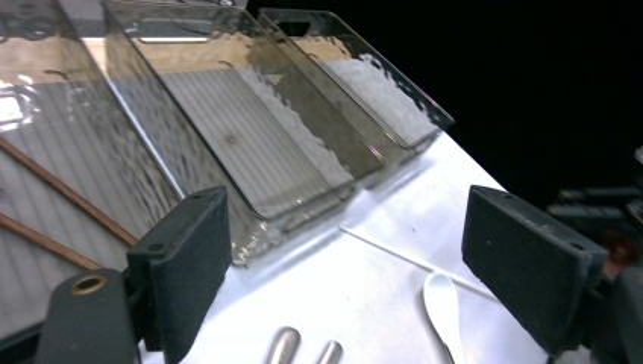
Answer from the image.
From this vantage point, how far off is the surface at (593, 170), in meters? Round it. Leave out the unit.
0.94
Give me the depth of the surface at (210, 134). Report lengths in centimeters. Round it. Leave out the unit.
34
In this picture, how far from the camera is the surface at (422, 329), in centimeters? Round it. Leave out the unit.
31
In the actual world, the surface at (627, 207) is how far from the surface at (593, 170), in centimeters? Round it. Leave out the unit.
86
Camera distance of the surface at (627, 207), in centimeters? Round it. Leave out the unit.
27
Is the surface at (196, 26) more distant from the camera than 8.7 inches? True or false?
true
